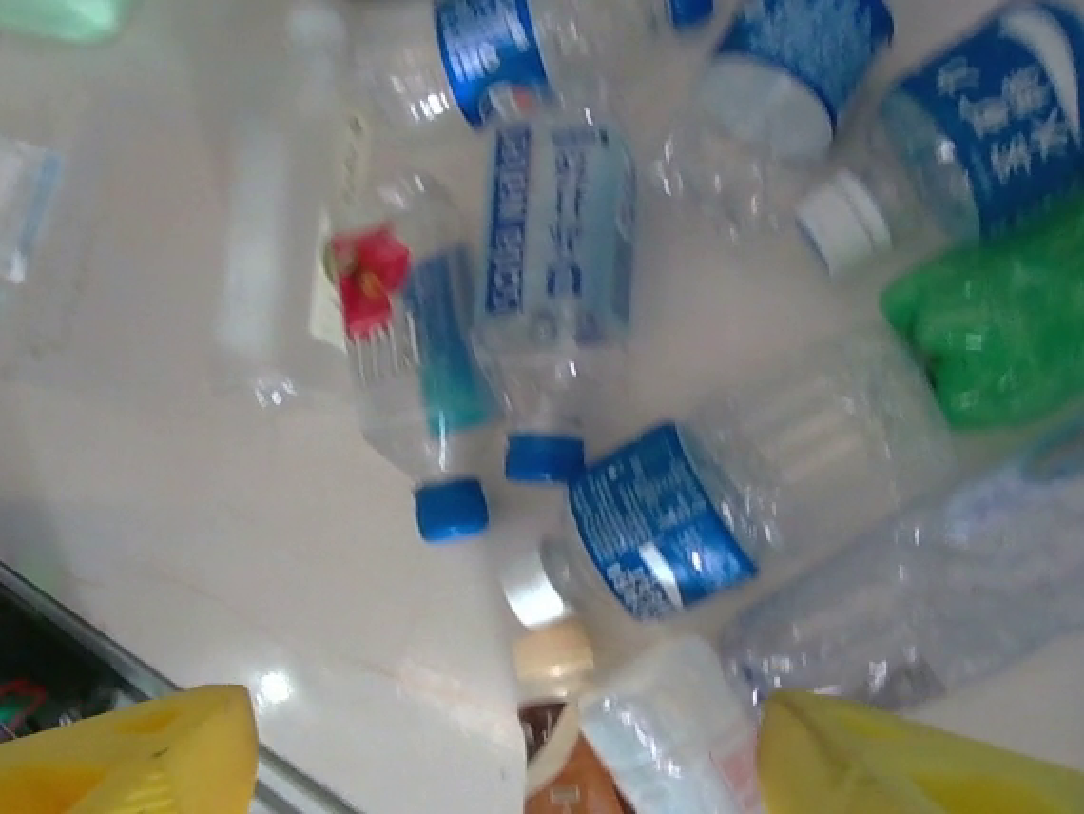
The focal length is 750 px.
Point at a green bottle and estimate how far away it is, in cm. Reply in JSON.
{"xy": [1003, 318], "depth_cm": 22.0}
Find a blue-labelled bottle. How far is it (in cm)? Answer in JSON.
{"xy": [993, 128], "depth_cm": 22.0}
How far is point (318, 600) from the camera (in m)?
0.382
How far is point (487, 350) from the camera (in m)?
0.300
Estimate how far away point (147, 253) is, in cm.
47.1
